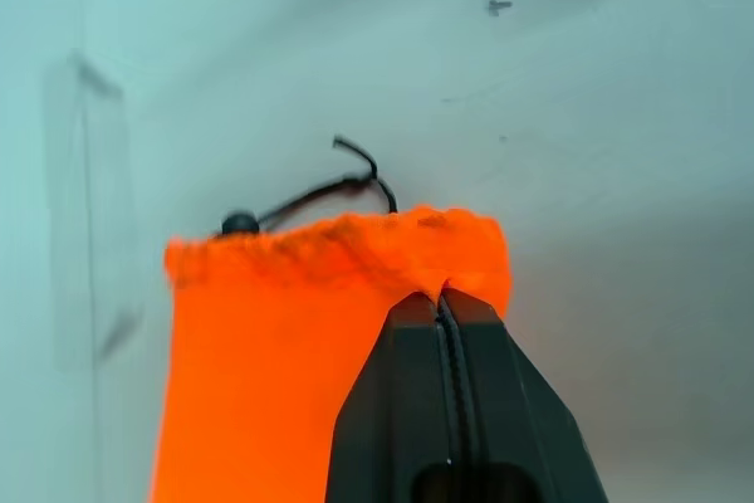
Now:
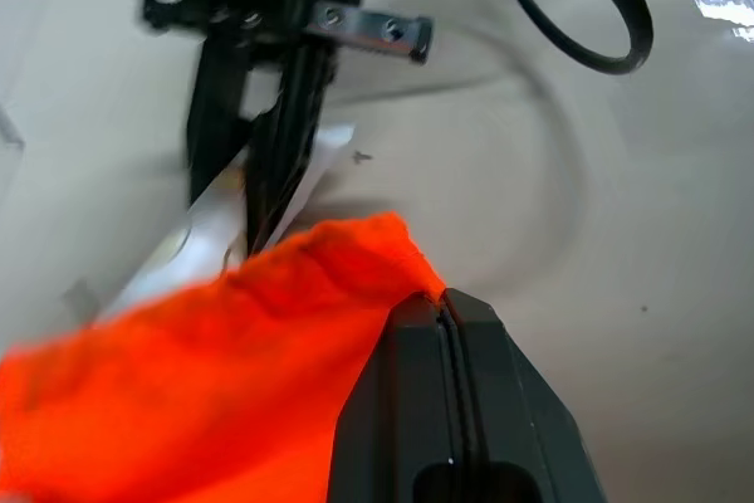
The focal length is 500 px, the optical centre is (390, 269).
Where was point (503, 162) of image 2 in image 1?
out of view
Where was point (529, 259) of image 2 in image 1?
[752, 77]
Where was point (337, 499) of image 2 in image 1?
on the gripper
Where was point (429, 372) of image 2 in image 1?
on the gripper
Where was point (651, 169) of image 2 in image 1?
out of view
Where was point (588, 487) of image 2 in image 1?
on the gripper
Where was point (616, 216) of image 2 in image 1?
out of view
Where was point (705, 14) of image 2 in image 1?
out of view
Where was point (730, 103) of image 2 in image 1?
out of view
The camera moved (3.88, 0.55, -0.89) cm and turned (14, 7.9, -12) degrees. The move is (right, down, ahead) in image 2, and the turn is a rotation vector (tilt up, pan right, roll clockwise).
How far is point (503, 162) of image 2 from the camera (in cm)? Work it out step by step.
Match in image 1: out of view, so can't triangulate
Depth by eye ≈ 18.3 cm
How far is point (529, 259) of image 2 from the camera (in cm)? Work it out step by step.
Match in image 1: (752, 77)
Lens distortion: small
Corrected for the turn = (752, 77) rotated by (-14, -7.9, 12) degrees = (660, 278)
Parallax in x = 660 - 529 = 131 px
Pixels from centre = 660 - 390 = 270 px
Depth = (focal length * move right - pixels from centre * move ahead) / parallax = (500 * 3.88 - 270 * (-0.89)) / 131 = (1940 - (-240.3)) / 131 = 2180.3 / 131 = 16.6 cm
